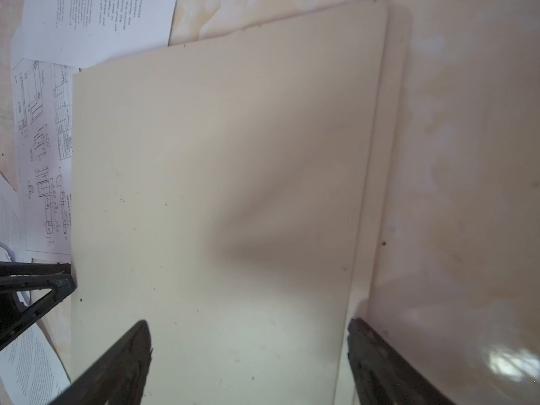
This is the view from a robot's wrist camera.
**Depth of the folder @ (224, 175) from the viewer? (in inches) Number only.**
4.7

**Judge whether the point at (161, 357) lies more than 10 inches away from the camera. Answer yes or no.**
no

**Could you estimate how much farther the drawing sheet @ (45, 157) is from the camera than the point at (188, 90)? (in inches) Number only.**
5.1

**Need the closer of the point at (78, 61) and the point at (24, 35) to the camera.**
point at (78, 61)

